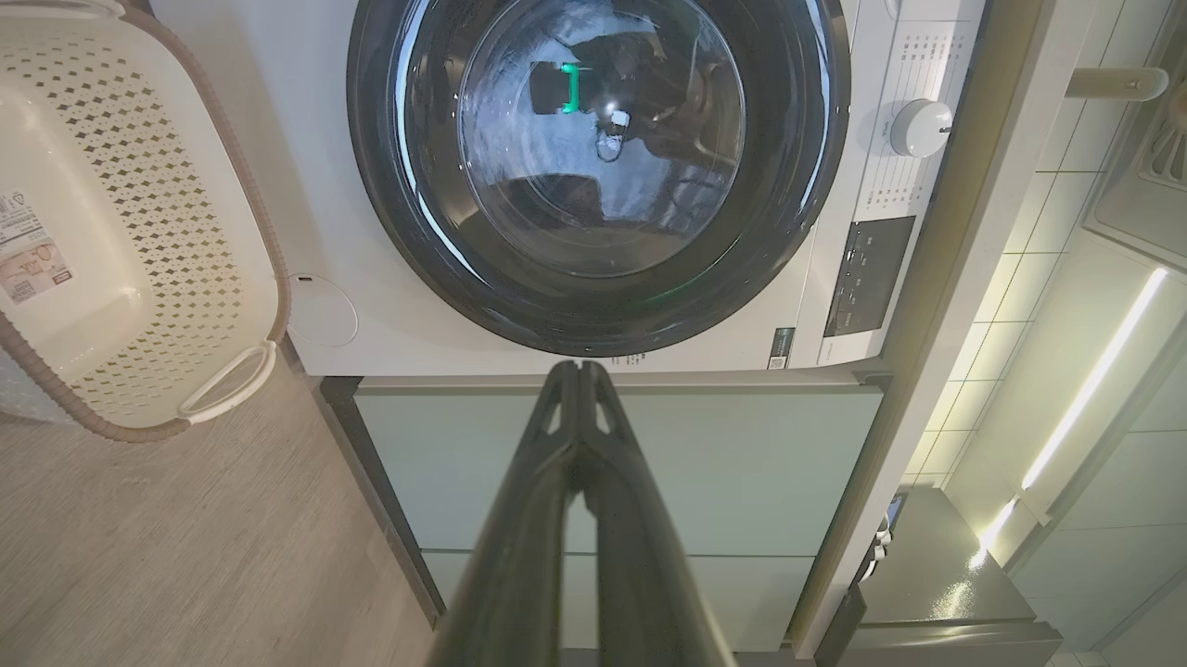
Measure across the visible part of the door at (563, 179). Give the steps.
Physical size ≈ 48.3 cm
Opposite edges: (362, 179), (833, 179)
Size in pixels = 833 - 362 = 471 px
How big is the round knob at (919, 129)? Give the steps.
Physical size ≈ 5.5 cm
Opposite edges: (913, 157), (927, 99)
Size in pixels = √((927 - 913)² + (157 - 99)²) = 60 px
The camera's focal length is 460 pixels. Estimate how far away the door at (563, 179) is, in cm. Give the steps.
Distance = focal length × physical size / size in pixels = 460 × 48.3 / 471 = 47.2 cm
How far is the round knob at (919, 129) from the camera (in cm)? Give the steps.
Distance = focal length × physical size / size in pixels = 460 × 5.5 / 60 = 42.2 cm
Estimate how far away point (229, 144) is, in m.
0.406
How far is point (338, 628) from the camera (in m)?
0.800
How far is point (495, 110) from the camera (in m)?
0.478
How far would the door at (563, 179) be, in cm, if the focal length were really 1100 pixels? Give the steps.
Distance = focal length × physical size / size in pixels = 1100 × 48.3 / 471 = 112.8 cm
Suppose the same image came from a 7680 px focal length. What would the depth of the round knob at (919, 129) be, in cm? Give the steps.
Distance = focal length × physical size / size in pixels = 7680 × 5.5 / 60 = 704.0 cm
